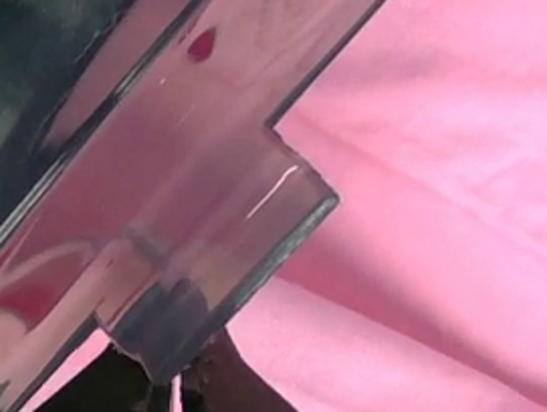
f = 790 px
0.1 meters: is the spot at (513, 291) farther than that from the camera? Yep
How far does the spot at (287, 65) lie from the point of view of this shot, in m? Roughly 0.128 meters from the viewpoint.
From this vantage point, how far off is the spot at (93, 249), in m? Maybe 0.134 meters.
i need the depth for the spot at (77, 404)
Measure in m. Maybe 0.089 meters.
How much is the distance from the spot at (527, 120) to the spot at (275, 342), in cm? Around 10.2 centimeters, point to point.
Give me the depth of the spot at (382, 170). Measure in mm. 230 millimeters from the camera.
